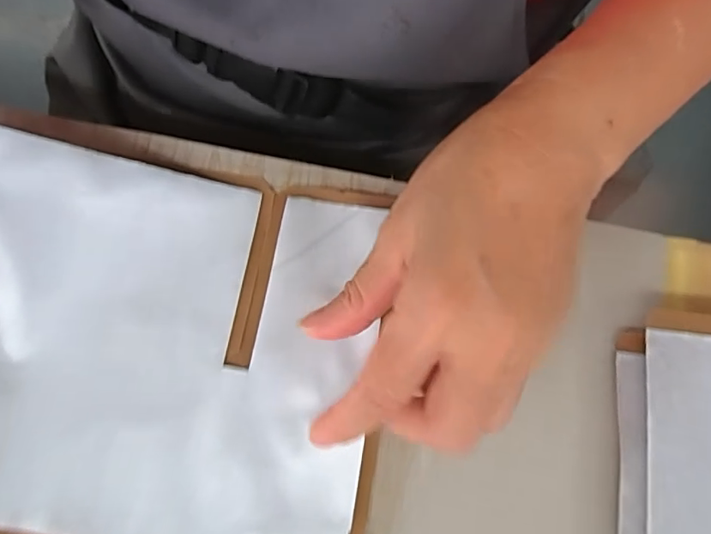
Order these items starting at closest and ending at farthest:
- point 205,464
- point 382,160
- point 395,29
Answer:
point 395,29 < point 205,464 < point 382,160

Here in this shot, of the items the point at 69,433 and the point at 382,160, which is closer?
the point at 69,433

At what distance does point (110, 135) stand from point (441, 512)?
0.839 ft

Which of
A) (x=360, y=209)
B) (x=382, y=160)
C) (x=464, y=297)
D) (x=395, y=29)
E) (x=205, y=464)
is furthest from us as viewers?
(x=382, y=160)

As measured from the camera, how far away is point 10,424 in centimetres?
23.5

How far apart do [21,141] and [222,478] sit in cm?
18.1

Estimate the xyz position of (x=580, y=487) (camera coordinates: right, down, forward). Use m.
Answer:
(0.103, 0.101, 0.245)

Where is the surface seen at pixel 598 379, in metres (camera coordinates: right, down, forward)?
(0.120, 0.056, 0.263)

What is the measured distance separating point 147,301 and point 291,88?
139 mm

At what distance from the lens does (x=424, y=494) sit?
247 millimetres

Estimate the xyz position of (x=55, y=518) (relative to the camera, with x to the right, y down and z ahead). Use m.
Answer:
(-0.138, 0.115, 0.234)

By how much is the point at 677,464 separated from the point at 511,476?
0.069 m

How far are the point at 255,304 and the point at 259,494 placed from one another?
0.292ft

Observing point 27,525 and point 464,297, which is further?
point 27,525

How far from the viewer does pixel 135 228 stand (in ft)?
0.840

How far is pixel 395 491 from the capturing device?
246 millimetres

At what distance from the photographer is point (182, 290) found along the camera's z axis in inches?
10.11

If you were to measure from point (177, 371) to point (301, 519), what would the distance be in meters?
0.090

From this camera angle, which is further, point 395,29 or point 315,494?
point 315,494

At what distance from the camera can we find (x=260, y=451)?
24.3 cm

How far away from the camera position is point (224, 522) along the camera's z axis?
235 millimetres

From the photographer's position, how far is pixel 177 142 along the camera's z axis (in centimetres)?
28.3

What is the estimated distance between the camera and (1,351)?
24.0 centimetres
